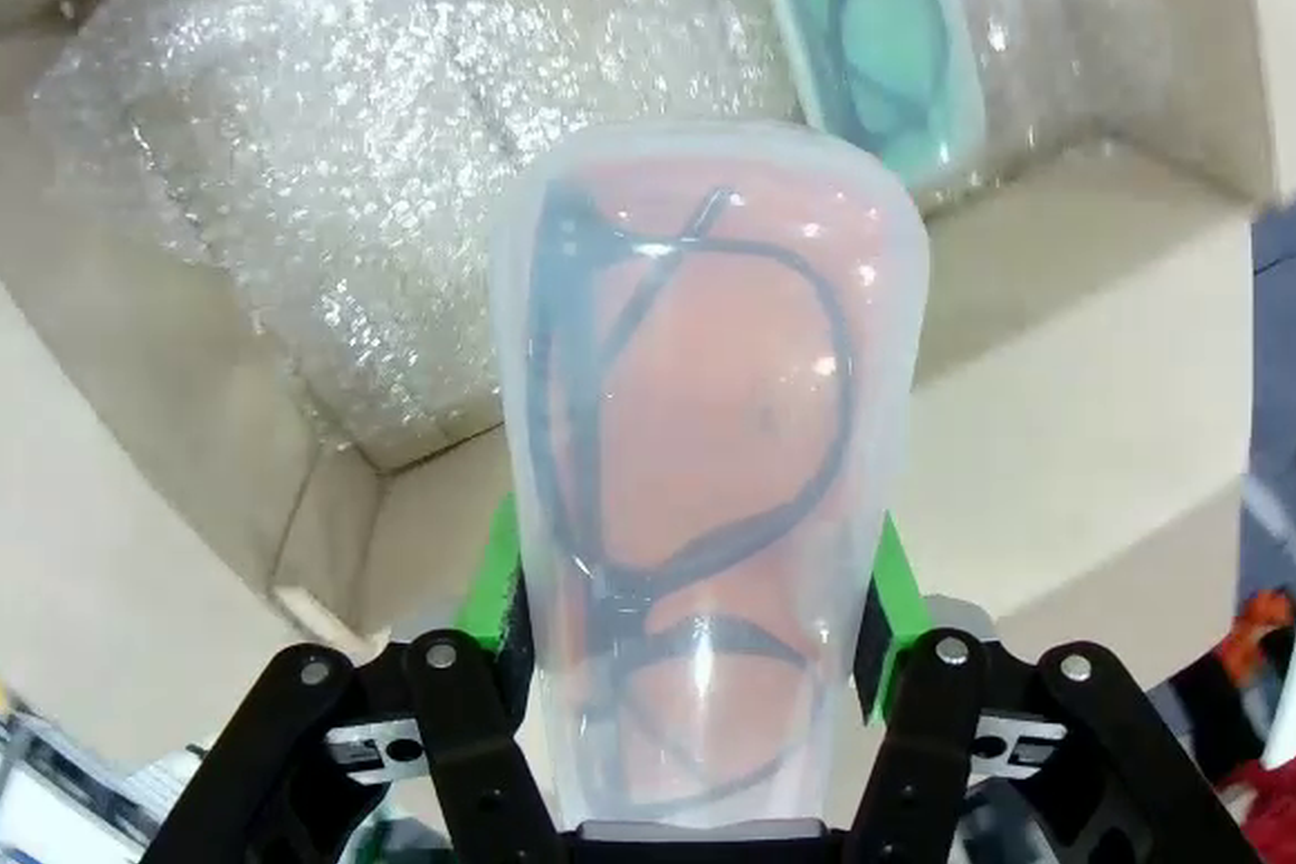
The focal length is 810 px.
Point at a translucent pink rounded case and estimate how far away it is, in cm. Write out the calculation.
Pixel: (704, 465)
Edge pixels: (515, 476), (890, 476)
Size in the image = 890 - 515 = 375 px
Physical size ≈ 5.7 cm
Depth = focal length · physical size / size in the image = 810 · 5.7 / 375 = 12.3 cm
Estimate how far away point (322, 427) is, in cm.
30.7
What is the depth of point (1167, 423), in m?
0.268
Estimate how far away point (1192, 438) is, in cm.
27.5
